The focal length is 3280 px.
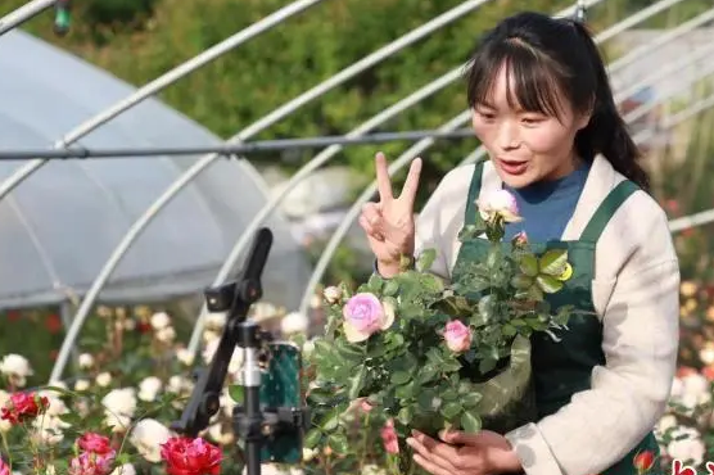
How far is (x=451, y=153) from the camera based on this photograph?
18.2 m

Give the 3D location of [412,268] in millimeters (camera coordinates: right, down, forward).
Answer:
(70, 39, 4101)

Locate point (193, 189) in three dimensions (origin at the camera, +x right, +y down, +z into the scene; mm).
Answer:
(-594, -175, 11902)

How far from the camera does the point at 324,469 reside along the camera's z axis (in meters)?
6.74

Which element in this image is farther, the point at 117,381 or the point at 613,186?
the point at 117,381

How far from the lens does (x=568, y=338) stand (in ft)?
13.7

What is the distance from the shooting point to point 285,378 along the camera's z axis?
3.38 metres

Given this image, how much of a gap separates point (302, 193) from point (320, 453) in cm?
1383

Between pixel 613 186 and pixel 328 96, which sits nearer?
pixel 613 186

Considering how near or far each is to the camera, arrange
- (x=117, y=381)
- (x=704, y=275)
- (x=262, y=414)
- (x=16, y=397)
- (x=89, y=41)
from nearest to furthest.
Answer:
(x=262, y=414)
(x=16, y=397)
(x=117, y=381)
(x=704, y=275)
(x=89, y=41)

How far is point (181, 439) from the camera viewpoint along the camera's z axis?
15.4 feet

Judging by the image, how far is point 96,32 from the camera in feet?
84.6

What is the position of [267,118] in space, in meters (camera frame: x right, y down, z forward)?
(-0.24, -0.32, 8.89)

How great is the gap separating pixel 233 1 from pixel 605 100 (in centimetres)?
1473

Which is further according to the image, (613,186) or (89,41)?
(89,41)

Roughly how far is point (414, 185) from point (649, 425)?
43 centimetres

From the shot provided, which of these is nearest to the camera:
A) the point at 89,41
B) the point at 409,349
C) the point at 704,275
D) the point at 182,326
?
the point at 409,349

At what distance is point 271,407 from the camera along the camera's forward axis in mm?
3343

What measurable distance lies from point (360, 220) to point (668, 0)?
585 cm

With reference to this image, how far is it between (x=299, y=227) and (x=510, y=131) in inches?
607

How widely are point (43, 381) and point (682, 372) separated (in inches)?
78.1

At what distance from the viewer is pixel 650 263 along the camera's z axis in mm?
4120

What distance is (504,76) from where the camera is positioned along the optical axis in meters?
4.13
